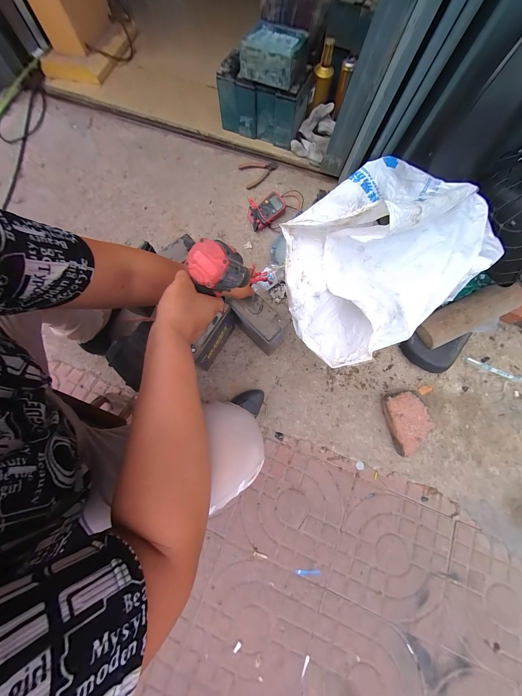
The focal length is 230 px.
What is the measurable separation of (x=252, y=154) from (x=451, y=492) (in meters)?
1.323

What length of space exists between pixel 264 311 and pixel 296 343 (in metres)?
0.204

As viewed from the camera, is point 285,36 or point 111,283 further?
point 285,36

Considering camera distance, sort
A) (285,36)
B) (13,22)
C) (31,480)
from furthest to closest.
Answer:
(13,22)
(285,36)
(31,480)

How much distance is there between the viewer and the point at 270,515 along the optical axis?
2.156ft

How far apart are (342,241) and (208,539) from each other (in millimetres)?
834

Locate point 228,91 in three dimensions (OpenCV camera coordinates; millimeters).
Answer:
(-114, -903, 800)

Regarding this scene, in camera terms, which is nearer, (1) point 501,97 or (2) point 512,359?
(1) point 501,97

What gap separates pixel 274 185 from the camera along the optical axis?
85.7cm

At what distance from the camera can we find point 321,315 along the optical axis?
0.445m

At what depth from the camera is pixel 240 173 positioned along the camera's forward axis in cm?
86.9

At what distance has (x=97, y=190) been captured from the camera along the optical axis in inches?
35.82

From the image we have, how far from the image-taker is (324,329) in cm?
45.0

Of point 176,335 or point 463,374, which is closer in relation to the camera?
point 176,335

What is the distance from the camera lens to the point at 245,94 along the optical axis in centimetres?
77.6

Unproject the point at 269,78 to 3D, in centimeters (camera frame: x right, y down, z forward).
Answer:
(2.6, -84.9, 71.3)

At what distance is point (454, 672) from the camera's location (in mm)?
565

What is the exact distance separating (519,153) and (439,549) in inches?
39.26

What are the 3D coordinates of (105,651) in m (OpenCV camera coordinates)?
(-0.085, 0.167, 0.124)

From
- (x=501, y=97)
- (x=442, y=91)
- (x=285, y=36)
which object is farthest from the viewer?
(x=285, y=36)

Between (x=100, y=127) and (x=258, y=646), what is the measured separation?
1834 mm

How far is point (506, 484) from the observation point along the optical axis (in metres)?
0.637

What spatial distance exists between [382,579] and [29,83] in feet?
7.462
